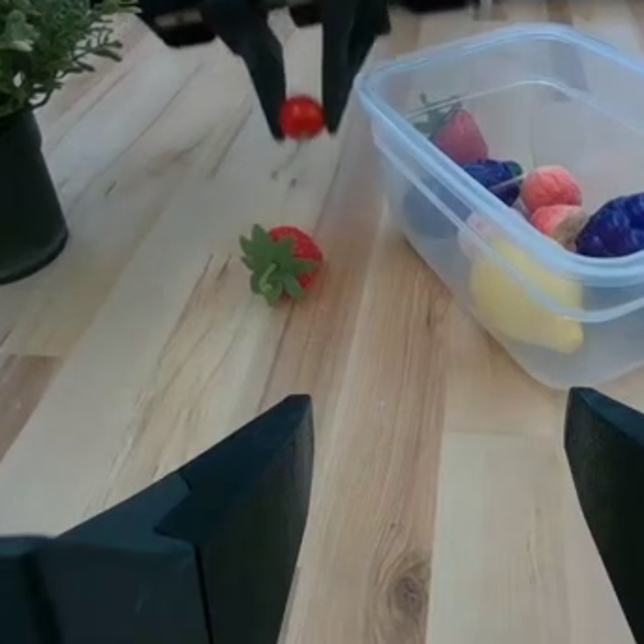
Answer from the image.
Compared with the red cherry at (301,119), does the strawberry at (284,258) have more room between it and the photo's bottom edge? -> No
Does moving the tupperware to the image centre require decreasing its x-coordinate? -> Yes
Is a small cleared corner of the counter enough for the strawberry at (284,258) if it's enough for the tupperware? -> Yes
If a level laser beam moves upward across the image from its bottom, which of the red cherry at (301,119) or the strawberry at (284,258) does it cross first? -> The strawberry
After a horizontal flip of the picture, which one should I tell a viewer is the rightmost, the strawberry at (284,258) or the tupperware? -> The strawberry
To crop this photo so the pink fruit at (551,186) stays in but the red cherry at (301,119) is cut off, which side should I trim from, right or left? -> Left
